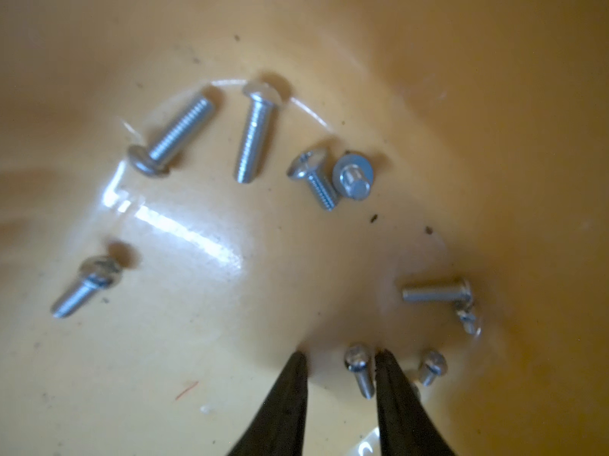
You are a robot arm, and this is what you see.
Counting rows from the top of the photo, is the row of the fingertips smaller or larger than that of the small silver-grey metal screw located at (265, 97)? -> larger
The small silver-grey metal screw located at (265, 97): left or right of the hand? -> left
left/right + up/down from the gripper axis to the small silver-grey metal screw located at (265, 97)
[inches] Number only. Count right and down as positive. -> (-0.8, -3.4)
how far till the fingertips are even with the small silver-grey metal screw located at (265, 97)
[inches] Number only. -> 0.4
